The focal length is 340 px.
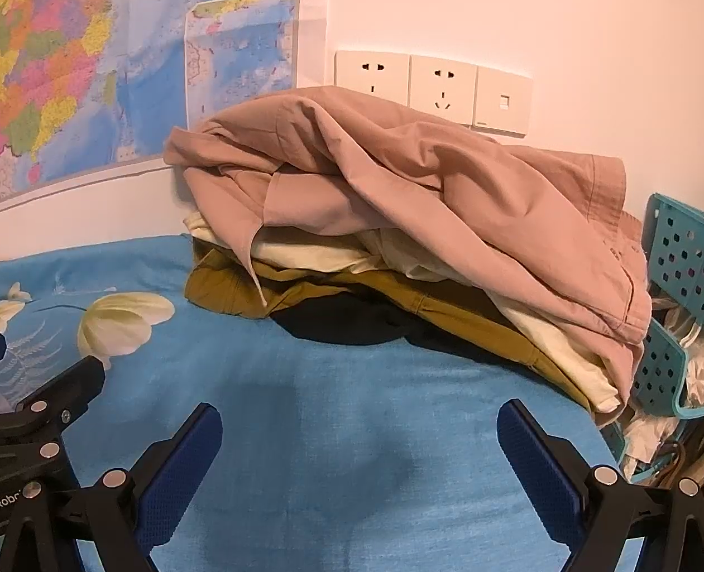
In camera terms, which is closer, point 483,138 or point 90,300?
point 483,138

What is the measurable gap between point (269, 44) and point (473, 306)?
33.8 centimetres

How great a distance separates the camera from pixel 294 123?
23.1 cm

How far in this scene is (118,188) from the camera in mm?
356

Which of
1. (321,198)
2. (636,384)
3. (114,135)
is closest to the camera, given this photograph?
(321,198)

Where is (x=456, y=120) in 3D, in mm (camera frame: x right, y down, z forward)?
(119, -193, 352)

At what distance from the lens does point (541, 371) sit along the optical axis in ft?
0.797

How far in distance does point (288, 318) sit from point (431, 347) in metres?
0.131

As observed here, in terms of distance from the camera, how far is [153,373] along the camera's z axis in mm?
261

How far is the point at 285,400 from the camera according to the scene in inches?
9.69

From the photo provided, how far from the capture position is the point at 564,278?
216mm

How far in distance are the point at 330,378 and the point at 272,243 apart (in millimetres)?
119

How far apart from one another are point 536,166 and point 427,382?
0.216 m

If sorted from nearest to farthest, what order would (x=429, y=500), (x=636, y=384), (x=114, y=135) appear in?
(x=429, y=500)
(x=114, y=135)
(x=636, y=384)

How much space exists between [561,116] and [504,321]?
296mm

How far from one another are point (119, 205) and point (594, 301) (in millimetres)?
523

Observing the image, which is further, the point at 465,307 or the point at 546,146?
the point at 546,146

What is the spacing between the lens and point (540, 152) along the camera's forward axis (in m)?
0.270

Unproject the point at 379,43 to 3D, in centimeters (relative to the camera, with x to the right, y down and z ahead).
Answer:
(2.9, -26.6, 30.7)

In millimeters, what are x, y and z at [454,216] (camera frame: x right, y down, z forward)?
(73, -50, 235)

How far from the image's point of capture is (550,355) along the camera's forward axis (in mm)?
236

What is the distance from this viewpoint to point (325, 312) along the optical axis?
304 mm

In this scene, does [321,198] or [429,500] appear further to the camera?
[321,198]
